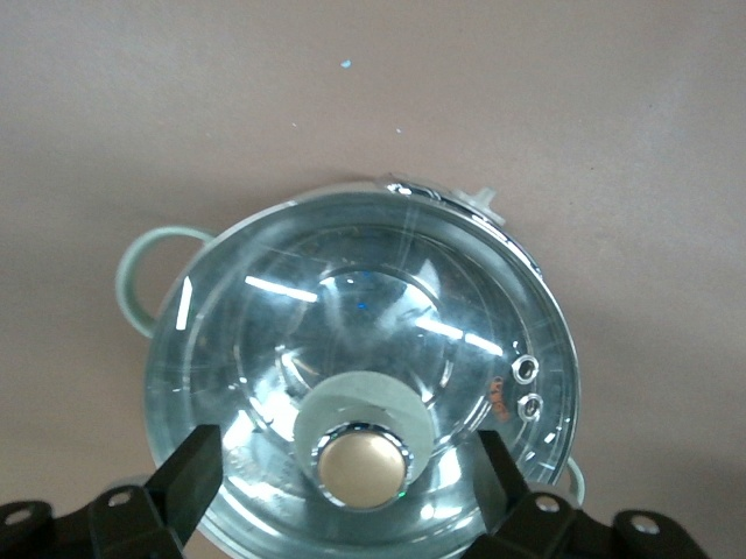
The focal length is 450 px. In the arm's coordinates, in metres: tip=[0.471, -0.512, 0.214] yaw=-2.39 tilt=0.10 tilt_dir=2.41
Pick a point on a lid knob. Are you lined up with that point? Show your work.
Lid knob: at (363, 464)
Going straight down, the gripper lands at: (353, 405)
Error right in the image: about 0.004 m
Error up in the image: about -0.019 m
Image right, in the arm's axes = (cos(yaw), sin(yaw)) = (cos(-2.39), sin(-2.39)) = (-0.731, -0.683)
Image up, in the arm's axes = (-sin(yaw), cos(yaw)) = (0.683, -0.731)
Move = error right * image right + error up * image up = 0.004 * (-0.731, -0.683) + (-0.019) * (0.683, -0.731) = (-0.016, 0.011) m
Target = tip + move = (0.471, -0.512) + (-0.016, 0.011) = (0.455, -0.501) m
Length of the move = sqrt((-0.016)^2 + 0.011^2) = 0.019 m
Lined up (within 0.02 m)? 0.019 < 0.02, so yes
